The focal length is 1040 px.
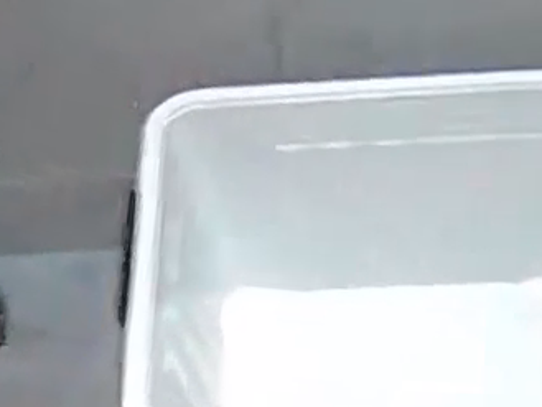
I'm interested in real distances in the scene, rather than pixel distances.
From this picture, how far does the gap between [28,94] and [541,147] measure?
45.7 cm

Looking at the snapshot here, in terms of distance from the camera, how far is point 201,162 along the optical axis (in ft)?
3.007

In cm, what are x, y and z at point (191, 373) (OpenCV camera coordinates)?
(-6.4, 13.7, 83.6)

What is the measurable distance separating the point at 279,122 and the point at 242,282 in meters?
0.189

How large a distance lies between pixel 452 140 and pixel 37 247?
0.461 metres

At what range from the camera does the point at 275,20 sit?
847 mm

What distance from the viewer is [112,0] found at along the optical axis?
86.1cm

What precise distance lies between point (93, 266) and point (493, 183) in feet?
1.424

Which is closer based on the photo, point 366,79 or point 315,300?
point 366,79

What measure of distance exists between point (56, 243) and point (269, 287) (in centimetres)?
24.1

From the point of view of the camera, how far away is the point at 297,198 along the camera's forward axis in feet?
3.062

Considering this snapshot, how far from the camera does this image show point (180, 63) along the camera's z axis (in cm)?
90.7

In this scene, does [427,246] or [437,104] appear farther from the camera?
[427,246]

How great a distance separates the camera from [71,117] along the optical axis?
96.8 cm

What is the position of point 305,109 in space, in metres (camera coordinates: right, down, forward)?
(0.029, -0.078, 0.867)

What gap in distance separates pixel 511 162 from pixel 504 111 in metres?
0.053

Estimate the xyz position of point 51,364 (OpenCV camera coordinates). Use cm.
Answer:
(-21.3, 15.7, 100.5)

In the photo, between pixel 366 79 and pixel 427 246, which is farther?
pixel 427 246

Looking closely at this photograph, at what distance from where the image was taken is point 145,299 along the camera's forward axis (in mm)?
758

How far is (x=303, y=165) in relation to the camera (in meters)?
0.909

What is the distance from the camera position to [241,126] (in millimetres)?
886
